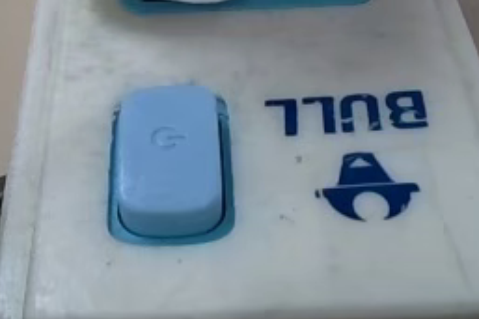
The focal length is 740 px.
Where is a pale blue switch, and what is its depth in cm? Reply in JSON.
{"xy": [170, 194], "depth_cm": 7.2}
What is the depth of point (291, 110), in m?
0.08
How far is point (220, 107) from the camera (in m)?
0.08
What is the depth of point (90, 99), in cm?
8.5
